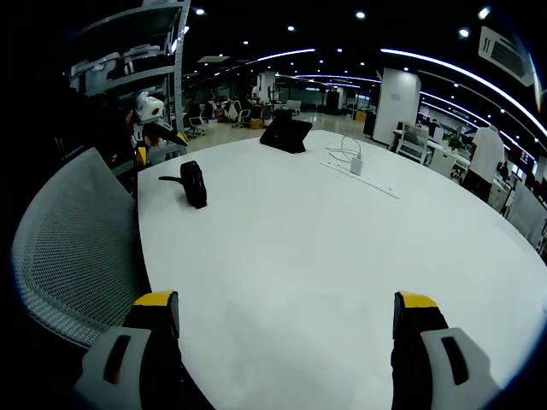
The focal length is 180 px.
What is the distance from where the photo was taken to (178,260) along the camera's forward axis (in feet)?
0.84

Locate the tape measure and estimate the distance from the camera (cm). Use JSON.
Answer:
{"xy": [192, 183], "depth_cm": 35.4}

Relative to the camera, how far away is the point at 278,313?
20.2cm

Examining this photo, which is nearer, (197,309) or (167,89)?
(197,309)

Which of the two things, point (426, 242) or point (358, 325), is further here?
point (426, 242)

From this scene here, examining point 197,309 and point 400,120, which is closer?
point 197,309

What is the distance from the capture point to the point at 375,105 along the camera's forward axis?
169.81 inches

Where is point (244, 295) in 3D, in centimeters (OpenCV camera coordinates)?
(-4.8, 11.5, 21.9)

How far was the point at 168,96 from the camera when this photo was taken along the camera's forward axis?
45.00 inches

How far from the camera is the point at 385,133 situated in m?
4.26

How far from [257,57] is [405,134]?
210.50 inches

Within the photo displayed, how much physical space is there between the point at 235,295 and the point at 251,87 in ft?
22.54

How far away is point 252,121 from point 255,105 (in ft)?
2.16

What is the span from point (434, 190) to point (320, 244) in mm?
635

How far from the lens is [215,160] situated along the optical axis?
2.047 ft

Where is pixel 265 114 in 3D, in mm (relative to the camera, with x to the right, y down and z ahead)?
(-437, -2700, 4607)

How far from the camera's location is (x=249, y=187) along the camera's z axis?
0.46 metres

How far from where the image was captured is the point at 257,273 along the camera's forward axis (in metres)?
0.25
